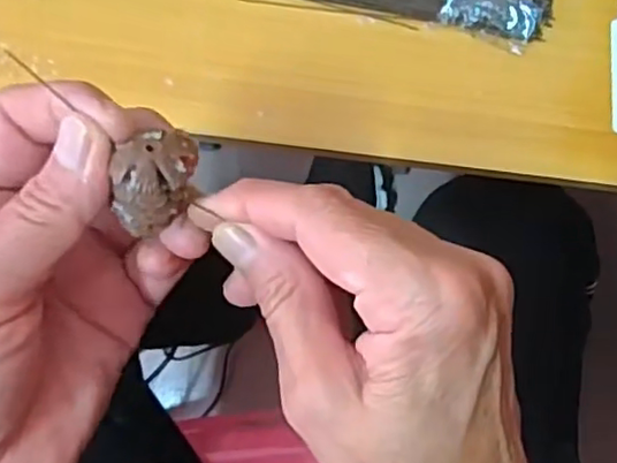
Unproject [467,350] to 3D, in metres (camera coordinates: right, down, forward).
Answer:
(0.042, 0.031, 0.173)

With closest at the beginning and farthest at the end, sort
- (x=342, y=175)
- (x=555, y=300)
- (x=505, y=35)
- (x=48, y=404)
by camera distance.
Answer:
(x=48, y=404), (x=505, y=35), (x=555, y=300), (x=342, y=175)

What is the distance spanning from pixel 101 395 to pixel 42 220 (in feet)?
0.20

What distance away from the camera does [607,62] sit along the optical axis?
335 mm

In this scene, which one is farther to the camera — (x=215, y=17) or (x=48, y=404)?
(x=215, y=17)

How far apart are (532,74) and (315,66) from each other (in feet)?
0.35

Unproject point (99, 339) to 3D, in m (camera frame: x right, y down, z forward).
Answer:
(-0.064, 0.035, 0.235)

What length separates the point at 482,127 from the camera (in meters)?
0.34

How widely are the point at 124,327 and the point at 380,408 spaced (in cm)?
10.2

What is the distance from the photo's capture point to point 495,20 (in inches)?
13.04

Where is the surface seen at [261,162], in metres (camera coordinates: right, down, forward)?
(-0.049, -0.080, 0.864)

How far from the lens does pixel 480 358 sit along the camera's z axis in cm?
17.7

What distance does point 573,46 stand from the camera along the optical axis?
33.9 cm

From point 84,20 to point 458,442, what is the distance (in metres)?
0.28

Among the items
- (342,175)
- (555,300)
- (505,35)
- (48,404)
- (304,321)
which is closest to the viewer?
(304,321)

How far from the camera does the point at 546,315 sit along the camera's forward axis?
37.4 cm

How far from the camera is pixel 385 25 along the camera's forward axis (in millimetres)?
346

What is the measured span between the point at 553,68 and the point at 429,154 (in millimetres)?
78

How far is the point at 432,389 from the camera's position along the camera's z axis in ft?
0.57

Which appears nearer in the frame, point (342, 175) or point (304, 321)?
point (304, 321)

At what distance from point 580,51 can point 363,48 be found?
0.11 meters

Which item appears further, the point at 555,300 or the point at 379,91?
the point at 555,300

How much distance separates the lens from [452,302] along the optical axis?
0.559 ft
